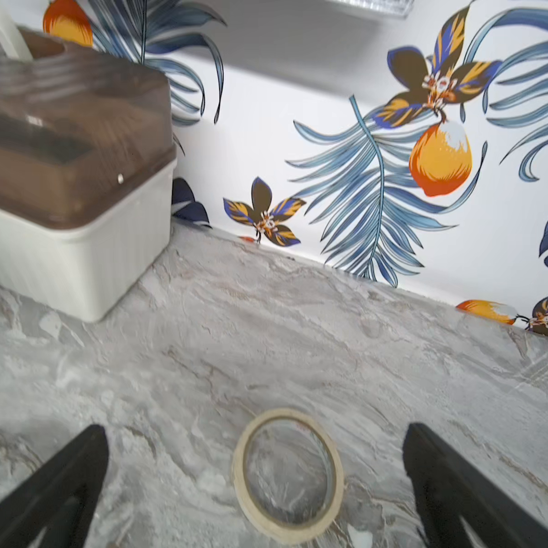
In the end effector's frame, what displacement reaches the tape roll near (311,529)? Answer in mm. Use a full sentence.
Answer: Reaching the tape roll near (311,529) means the fingers travel 41 millimetres to the right, 199 millimetres down and 71 millimetres forward.
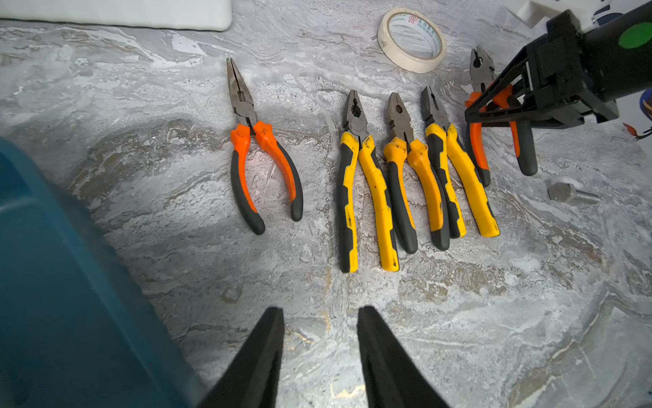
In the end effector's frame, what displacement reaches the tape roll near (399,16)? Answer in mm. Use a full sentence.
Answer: Reaching the tape roll near (399,16) means the fingers travel 110 millimetres to the right, 150 millimetres up and 325 millimetres forward.
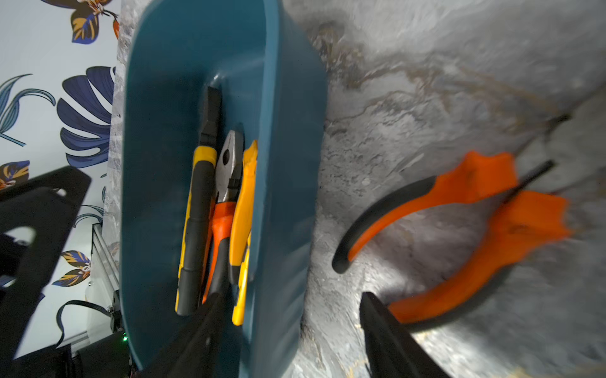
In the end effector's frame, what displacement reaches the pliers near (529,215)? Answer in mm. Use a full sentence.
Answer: Reaching the pliers near (529,215) means the fingers travel 78 millimetres to the right, 48 millimetres up and 3 millimetres back.
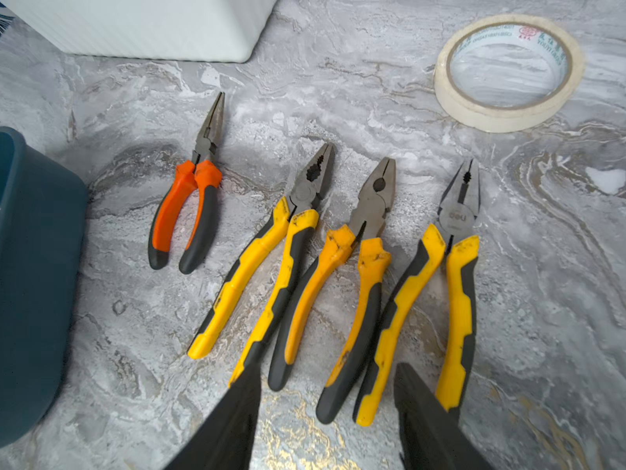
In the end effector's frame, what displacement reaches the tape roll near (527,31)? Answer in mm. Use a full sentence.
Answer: Reaching the tape roll near (527,31) means the fingers travel 162 millimetres to the right, 128 millimetres up and 201 millimetres forward.
